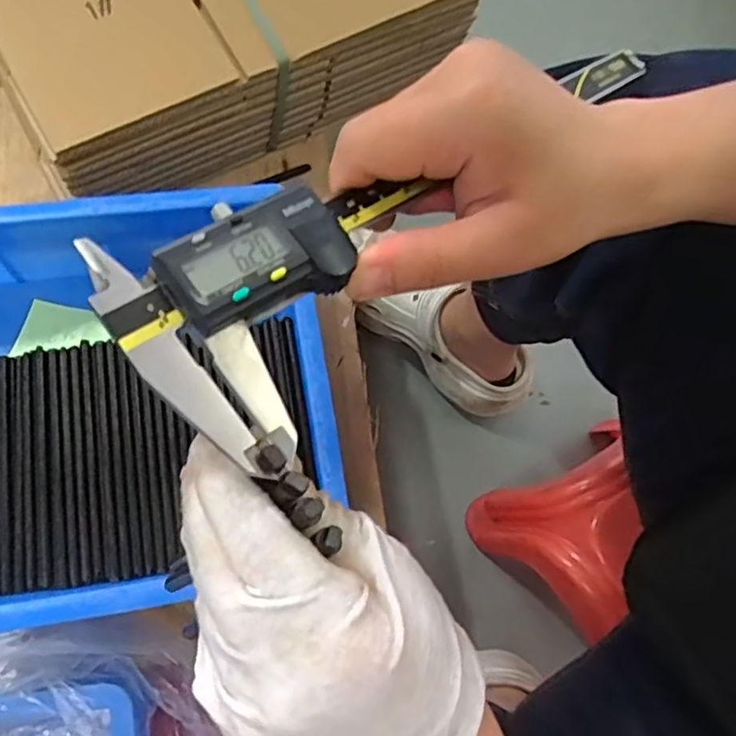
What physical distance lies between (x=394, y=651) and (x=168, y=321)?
0.107 metres

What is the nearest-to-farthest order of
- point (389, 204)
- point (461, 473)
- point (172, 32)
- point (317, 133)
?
point (389, 204), point (172, 32), point (317, 133), point (461, 473)

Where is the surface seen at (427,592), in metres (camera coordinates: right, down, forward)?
(0.018, 0.071, 0.202)

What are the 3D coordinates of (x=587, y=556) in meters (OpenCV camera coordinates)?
(0.188, 0.164, 0.574)

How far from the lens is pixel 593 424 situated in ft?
2.450

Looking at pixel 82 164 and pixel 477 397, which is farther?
pixel 477 397

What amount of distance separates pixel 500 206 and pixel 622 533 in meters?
0.453

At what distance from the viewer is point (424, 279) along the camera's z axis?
0.652 ft

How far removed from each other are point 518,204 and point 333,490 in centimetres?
29.4

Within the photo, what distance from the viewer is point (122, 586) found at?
40.6 centimetres

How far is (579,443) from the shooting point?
2.443 feet

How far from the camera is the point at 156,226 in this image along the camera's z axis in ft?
1.655

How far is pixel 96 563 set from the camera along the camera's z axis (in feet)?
1.399

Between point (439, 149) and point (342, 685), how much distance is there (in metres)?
0.153

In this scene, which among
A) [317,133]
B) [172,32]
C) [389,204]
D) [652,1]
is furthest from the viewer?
[652,1]

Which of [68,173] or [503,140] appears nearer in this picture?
[503,140]

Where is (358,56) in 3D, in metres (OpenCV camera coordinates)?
(-0.011, -0.288, 0.576)

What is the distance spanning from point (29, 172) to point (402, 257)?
548 millimetres

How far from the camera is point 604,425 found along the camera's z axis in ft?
2.391

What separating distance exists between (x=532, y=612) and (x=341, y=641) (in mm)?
597

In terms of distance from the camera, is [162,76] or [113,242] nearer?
[113,242]

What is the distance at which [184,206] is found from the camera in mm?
490

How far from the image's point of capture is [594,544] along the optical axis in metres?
0.578
